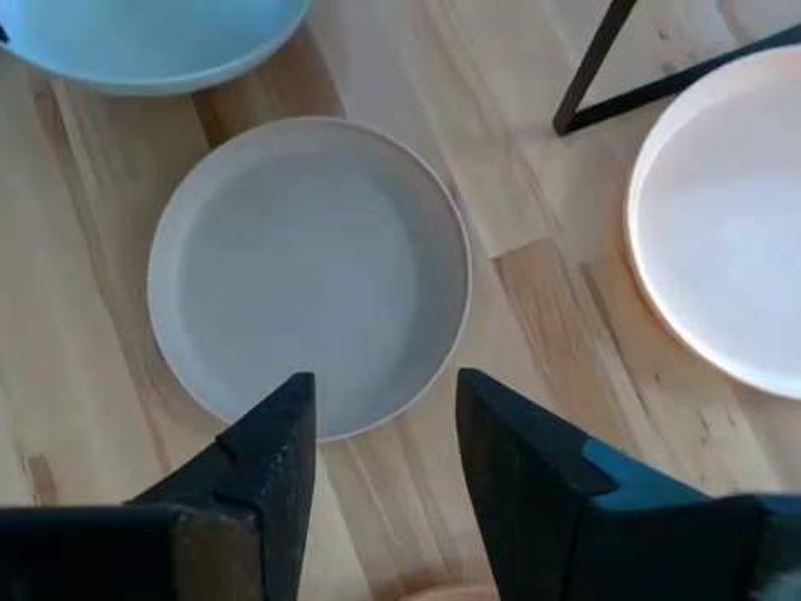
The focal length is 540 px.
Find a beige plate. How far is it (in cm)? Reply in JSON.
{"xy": [312, 274], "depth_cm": 32.7}
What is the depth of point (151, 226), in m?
0.345
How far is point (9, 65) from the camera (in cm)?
37.4
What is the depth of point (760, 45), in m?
0.308
